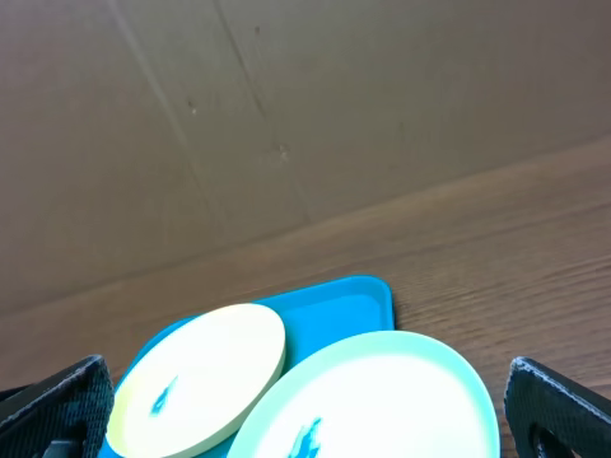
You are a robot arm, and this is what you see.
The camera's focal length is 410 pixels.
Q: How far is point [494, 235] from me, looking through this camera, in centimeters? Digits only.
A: 44.8
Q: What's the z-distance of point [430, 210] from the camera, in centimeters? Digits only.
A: 55.6
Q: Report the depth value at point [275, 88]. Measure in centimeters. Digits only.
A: 57.4
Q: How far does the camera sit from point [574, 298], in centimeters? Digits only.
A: 32.8
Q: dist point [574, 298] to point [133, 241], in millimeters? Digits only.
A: 669
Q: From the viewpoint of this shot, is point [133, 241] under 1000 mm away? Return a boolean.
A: true
